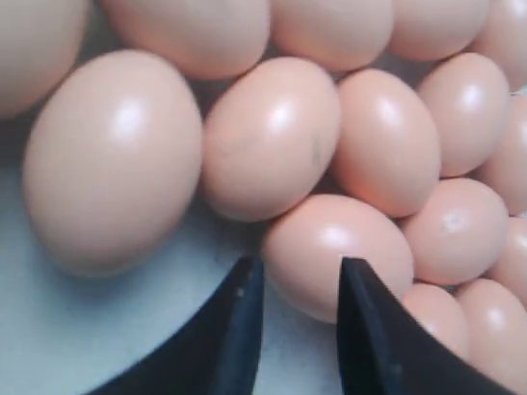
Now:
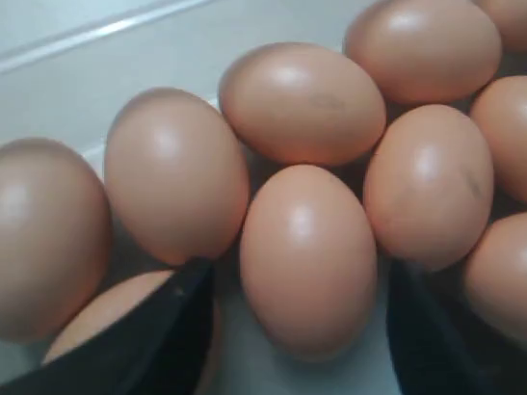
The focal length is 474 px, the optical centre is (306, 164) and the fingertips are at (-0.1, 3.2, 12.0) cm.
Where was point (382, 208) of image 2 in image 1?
[223, 140]
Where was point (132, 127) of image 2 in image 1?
out of view
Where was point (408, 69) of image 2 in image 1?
[304, 13]
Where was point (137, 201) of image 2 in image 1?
out of view
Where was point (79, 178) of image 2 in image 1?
out of view
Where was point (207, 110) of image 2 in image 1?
out of view
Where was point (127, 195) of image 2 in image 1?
out of view
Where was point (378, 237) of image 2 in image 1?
[205, 167]
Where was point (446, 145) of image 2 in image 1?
[308, 105]
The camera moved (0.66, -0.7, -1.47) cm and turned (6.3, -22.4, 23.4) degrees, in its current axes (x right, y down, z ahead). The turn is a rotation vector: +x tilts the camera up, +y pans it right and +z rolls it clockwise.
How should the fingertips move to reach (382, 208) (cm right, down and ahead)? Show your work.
Match in image 1: (223, 140)
Lens distortion: small
Without the rotation = (223, 140) rotated by (-6.3, 22.4, -23.4) degrees = (414, 189)
Shift in x = 414 - 382 = 32 px
Pixels from centre = 414 - 306 = 108 px
Depth = (focal length * move right - pixels from centre * move ahead) / shift = (474 * 0.66 - 108 * (-1.47)) / 32 = (312.84 - (-158.76)) / 32 = 471.6 / 32 = 14.7 cm
Right of the camera = (x - centre x) * depth / focal length = (382 - 306) * 14.7 / 474 = 2.4 cm
Down from the camera = (y - centre y) * depth / focal length = (208 - 164) * 14.7 / 474 = 1.4 cm
From the fingertips = (right, down, depth) - fingertips = (2.4, 1.4, 14.7) - (-0.1, 3.2, 12.0) = (2.5, -1.8, 2.7) cm
Between the fingers? no
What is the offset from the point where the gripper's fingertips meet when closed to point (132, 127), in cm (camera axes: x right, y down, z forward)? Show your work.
Match in image 1: out of view, so can't triangulate
Depth by eye ≈ 14.1 cm
Right of the camera = (x - centre x) * depth / focal length = (132 - 306) * 14.1 / 474 = -5.2 cm
Down from the camera = (y - centre y) * depth / focal length = (127 - 164) * 14.1 / 474 = -1.1 cm
From the fingertips = (right, down, depth) - fingertips = (-5.2, -1.1, 14.1) - (-0.1, 3.2, 12.0) = (-5.1, -4.3, 2.1) cm
Between the fingers? no
